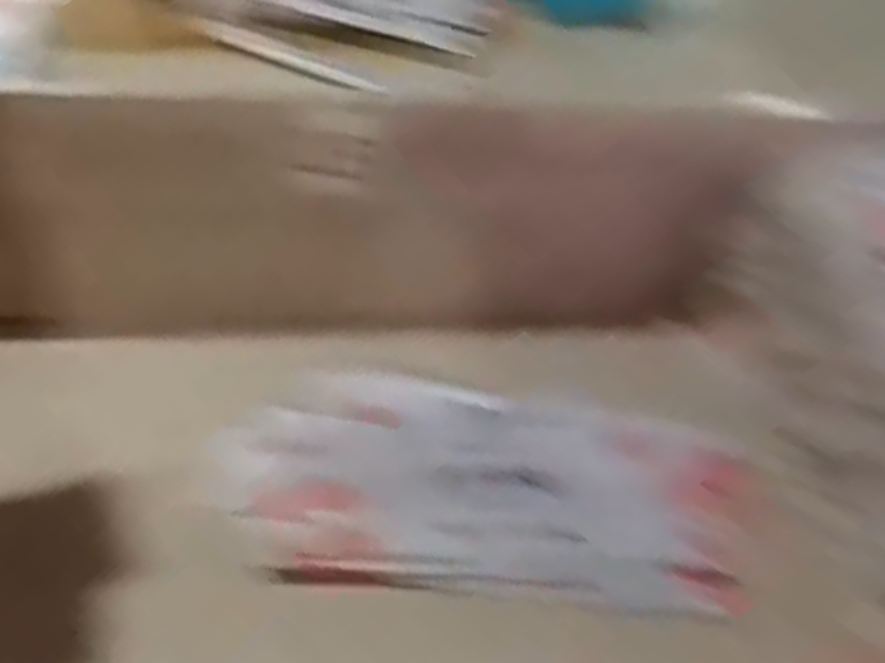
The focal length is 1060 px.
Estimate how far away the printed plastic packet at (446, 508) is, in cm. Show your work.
Edges: (216, 467), (744, 512)
Physical size ≈ 35.5 cm
Size in the image = sqrt((744 - 216)^2 + (512 - 467)^2) = 530 px
Depth = focal length * physical size / size in the image = 1060 * 35.5 / 530 = 71.0 cm
